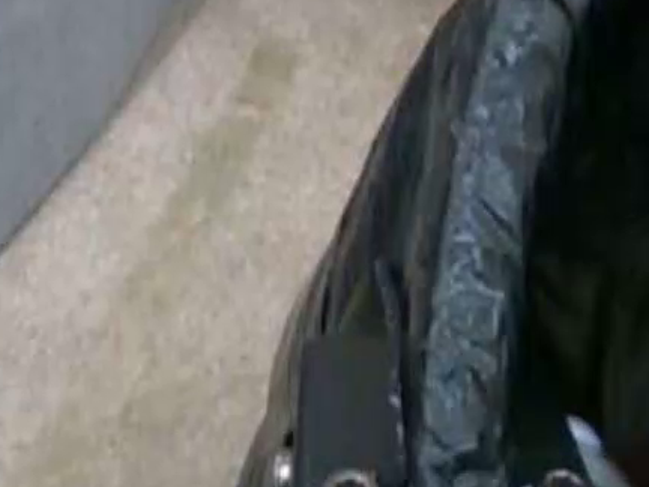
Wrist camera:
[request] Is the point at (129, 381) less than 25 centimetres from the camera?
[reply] no
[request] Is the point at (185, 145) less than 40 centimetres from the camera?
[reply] no
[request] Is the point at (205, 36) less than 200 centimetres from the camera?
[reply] yes
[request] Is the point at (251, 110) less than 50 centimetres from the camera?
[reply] no
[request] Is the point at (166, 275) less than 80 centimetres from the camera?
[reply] yes
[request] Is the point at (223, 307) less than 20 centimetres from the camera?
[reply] no
